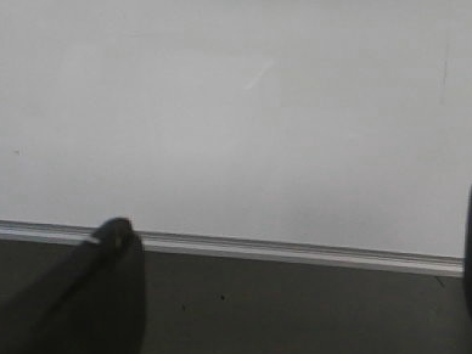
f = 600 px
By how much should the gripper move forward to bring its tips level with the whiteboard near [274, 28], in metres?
Approx. 0.227 metres
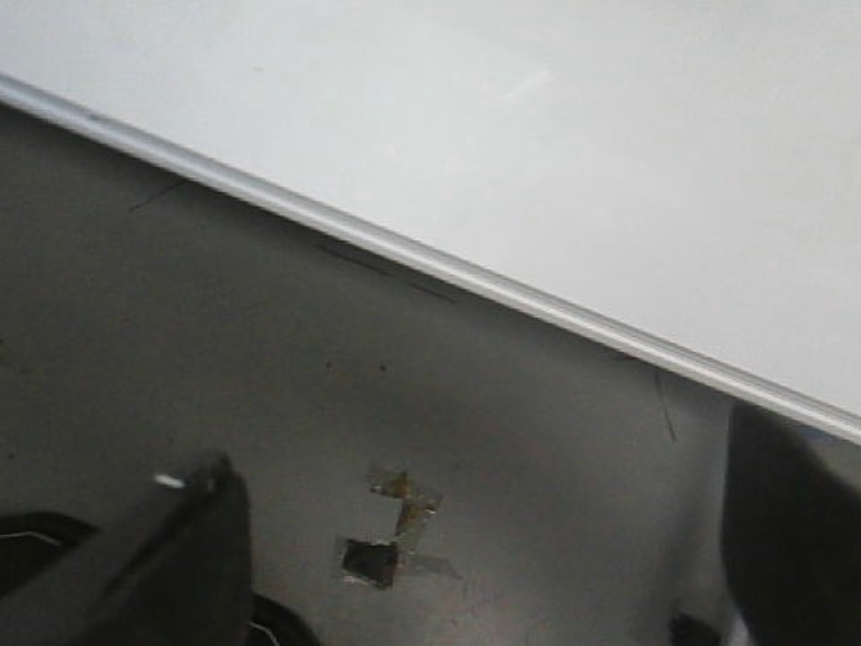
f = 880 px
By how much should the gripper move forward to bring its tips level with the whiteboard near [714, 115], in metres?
Approx. 0.279 metres
